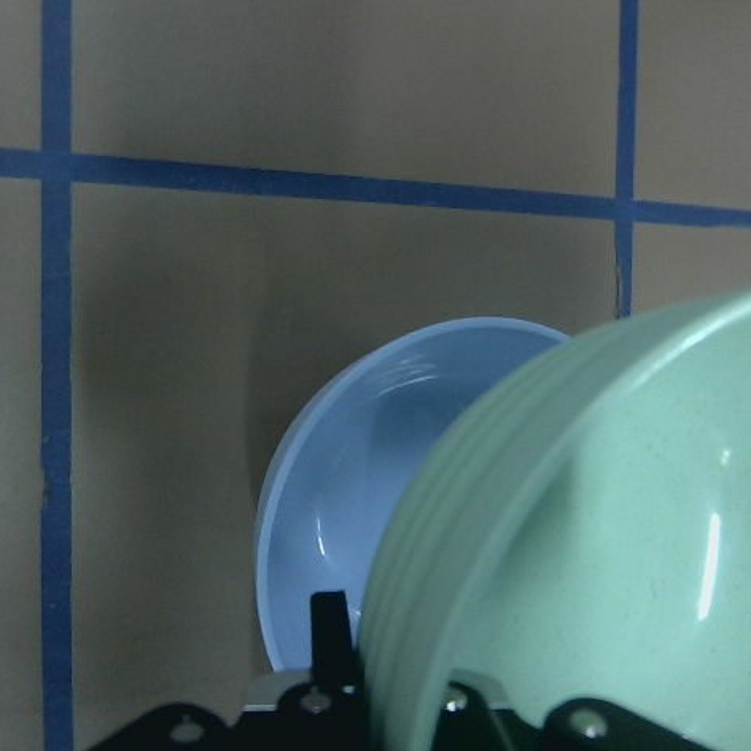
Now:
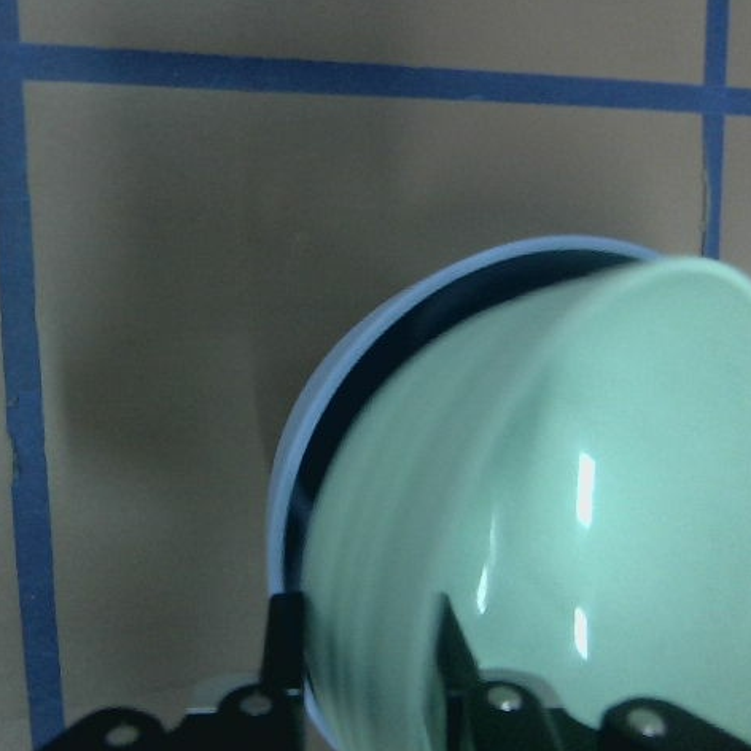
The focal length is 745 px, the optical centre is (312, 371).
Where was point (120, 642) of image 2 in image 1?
[123, 647]
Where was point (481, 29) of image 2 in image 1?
[436, 150]
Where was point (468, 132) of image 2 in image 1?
[425, 231]
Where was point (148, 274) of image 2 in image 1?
[163, 337]
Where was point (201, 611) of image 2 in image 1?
[193, 623]
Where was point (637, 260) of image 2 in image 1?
[556, 337]
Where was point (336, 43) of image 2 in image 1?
[320, 159]
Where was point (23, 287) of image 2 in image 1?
[61, 345]
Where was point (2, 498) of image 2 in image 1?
[32, 520]
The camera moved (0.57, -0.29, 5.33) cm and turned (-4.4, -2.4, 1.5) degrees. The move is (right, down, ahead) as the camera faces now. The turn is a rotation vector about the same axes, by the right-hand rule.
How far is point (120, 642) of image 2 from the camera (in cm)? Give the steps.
In image 1: (123, 647)
Lens distortion: small
Without the rotation = (123, 647) rotated by (4.4, 2.4, -1.5) degrees = (166, 586)
Parallax in y = 586 − 642 = -56 px
Pixels from centre = 586 − 371 = 215 px
Depth = (focal length × move down − pixels from centre × move ahead) / parallax = (745 × (-0.29) − 215 × 5.33) / (-56) = (-216.05 − 1145.95) / (-56) = -1362 / (-56) = 24.3 cm
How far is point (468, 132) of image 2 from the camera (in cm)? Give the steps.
In image 1: (425, 231)
Lens distortion: small
Without the rotation = (425, 231) rotated by (4.4, 2.4, -1.5) degrees = (455, 166)
Parallax in y = 166 − 132 = 34 px
Pixels from centre = 166 − 371 = -205 px
Depth = (focal length × move down − pixels from centre × move ahead) / parallax = (745 × (-0.29) − (-205) × 5.33) / 34 = (-216.05 − (-1092.65)) / 34 = 876.6 / 34 = 25.8 cm
